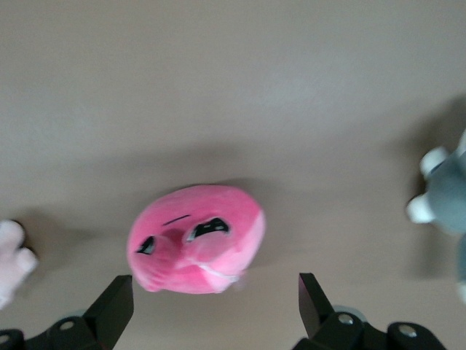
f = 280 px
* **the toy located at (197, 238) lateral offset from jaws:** 1.0 inches left.
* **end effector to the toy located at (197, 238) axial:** 4.5 inches.
